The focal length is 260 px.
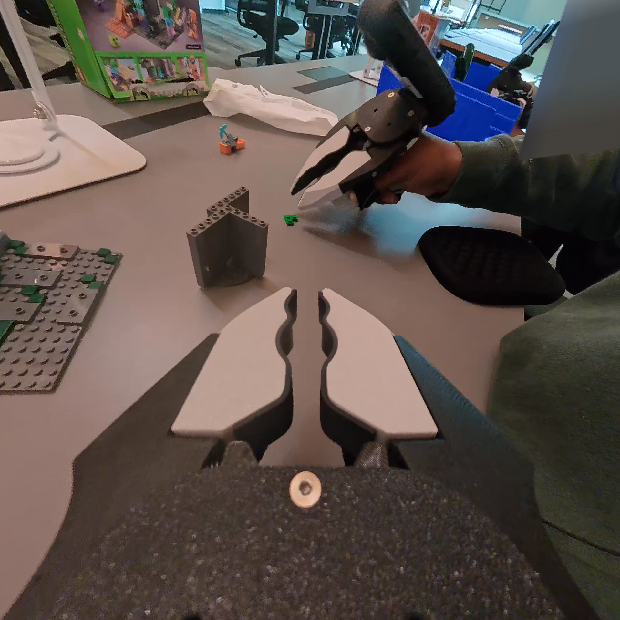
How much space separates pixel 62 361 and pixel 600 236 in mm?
599

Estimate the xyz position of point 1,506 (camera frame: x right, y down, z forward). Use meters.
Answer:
(-0.157, 0.100, 0.132)

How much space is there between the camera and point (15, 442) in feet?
0.486

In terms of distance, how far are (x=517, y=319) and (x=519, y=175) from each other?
16.9cm

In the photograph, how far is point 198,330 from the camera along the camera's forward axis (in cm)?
21.2

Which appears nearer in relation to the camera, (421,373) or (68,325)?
(421,373)

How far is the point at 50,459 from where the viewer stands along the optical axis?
14.7 cm

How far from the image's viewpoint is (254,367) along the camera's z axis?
0.080 m

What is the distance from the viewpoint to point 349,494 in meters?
0.048

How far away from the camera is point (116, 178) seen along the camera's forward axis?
307mm

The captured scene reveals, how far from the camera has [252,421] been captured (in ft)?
0.212

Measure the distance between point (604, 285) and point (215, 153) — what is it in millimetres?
467

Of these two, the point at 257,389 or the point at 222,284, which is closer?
the point at 257,389

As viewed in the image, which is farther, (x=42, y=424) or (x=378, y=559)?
(x=42, y=424)

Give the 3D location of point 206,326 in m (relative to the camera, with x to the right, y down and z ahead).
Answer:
(-0.086, 0.014, 0.215)

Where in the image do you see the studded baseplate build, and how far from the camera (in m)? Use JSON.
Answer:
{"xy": [43, 311], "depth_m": 0.191}

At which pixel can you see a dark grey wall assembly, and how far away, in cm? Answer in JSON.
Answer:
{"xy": [228, 244], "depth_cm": 23.6}

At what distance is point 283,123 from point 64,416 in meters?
0.514

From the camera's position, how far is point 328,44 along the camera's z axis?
365.1 cm
